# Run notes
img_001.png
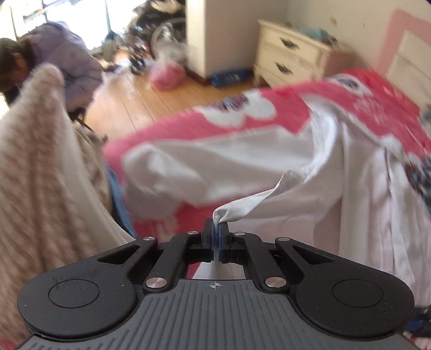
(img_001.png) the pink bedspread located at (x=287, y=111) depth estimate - 467 millimeters.
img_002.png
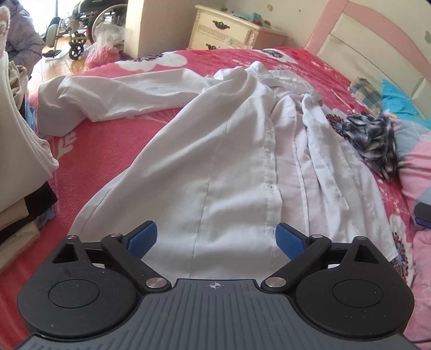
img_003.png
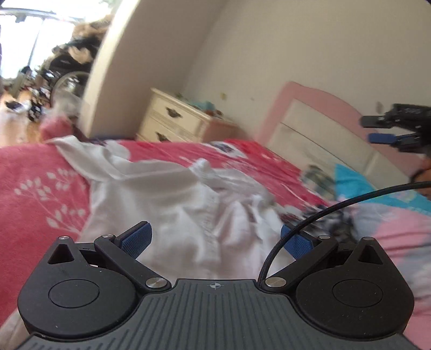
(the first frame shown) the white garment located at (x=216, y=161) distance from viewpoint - 333 millimeters.
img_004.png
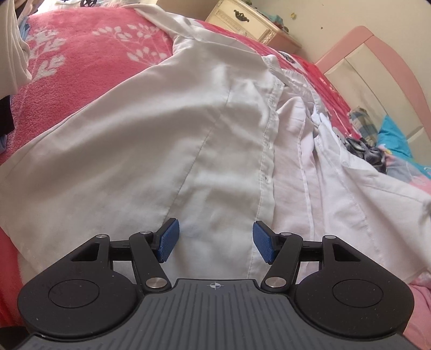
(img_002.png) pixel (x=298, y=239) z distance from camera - 109 millimeters.
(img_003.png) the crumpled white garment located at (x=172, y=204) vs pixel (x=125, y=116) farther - Pixel (x=125, y=116).
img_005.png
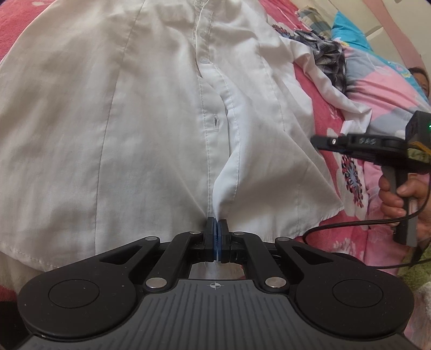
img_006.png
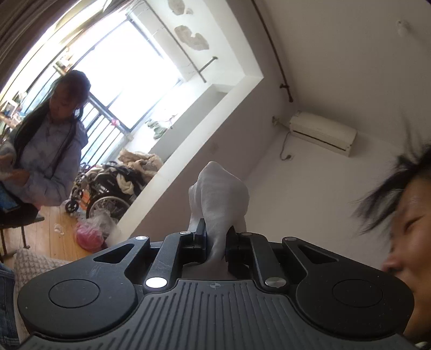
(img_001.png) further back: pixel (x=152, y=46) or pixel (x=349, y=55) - Pixel (x=152, y=46).
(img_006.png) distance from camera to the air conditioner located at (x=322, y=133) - 1777 millimeters.
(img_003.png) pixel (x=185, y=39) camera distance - 1351 millimeters.
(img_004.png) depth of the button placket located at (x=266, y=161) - 263 millimeters.
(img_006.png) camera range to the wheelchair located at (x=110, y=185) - 1728 millimeters.
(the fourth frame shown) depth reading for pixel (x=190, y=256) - 149 millimeters.
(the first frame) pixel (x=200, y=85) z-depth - 1432 millimeters.
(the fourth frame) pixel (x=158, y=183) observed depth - 162 millimeters.
